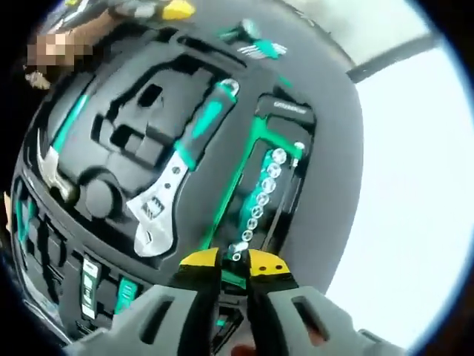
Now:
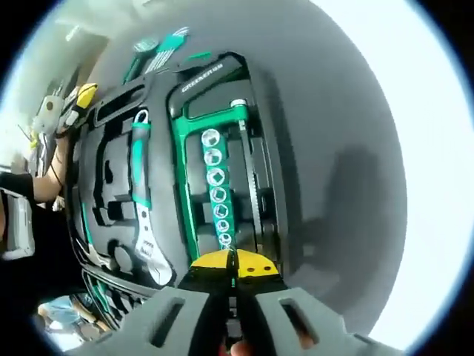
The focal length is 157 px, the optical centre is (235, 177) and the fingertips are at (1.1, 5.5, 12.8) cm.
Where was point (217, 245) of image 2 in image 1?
[235, 238]
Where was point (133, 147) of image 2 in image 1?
[210, 103]
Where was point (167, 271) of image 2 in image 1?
[165, 243]
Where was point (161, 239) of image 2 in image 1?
[182, 207]
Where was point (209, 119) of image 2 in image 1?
[279, 140]
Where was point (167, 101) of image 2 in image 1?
[258, 97]
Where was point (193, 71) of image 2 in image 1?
[284, 95]
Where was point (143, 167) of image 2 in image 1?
[211, 128]
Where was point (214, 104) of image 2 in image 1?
[286, 132]
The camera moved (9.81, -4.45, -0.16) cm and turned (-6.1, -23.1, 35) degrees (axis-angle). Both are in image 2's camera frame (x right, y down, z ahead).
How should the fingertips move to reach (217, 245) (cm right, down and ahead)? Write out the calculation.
Same point in image 1: (235, 238)
Lens distortion: small
Corrected for the turn = (235, 238) rotated by (6.1, 23.1, -35) degrees = (332, 195)
Parallax in x = 332 - 217 = 115 px
Pixels from centre = 332 - 235 = 97 px
Depth = (focal length × move right - pixels from centre × move ahead) / parallax = (157 × 9.81 - 97 × (-0.16)) / 115 = (1540.17 - (-15.52)) / 115 = 1555.69 / 115 = 13.5 cm
Right of the camera ≈ -1.7 cm
Down from the camera ≈ 6.4 cm
Offset = (right, down, depth) - fingertips = (-1.7, 6.4, 13.5) - (1.1, 5.5, 12.8) = (-2.8, 0.9, 0.7) cm
If I closed now, would that point be between the fingertips? maybe
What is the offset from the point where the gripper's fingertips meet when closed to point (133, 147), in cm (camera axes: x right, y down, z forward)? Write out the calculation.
Same point in image 1: (210, 103)
Lens distortion: too large to triangulate
Depth by eye ≈ 14.5 cm
Right of the camera ≈ -11.3 cm
Down from the camera ≈ -3.3 cm
Offset = (right, down, depth) - fingertips = (-11.3, -3.3, 14.5) - (1.1, 5.5, 12.8) = (-12.4, -8.8, 1.7) cm
If I closed now, would that point be between the fingertips? no
